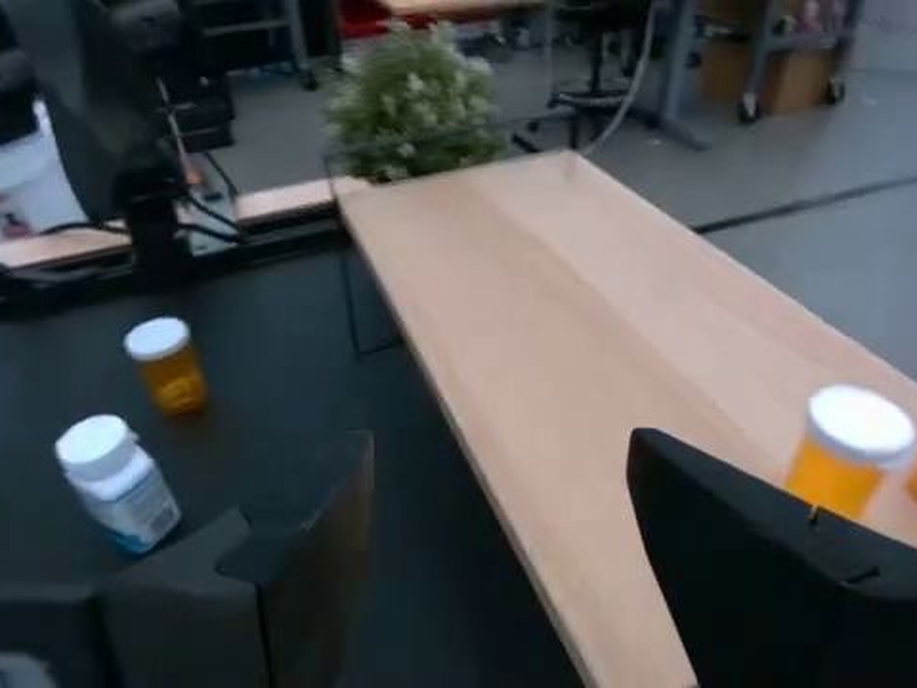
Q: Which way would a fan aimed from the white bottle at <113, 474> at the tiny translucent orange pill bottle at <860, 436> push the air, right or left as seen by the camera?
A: Right.
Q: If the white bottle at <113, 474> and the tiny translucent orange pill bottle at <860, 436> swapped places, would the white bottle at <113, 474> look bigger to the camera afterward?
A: Yes.
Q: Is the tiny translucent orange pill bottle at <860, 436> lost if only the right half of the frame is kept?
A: No.
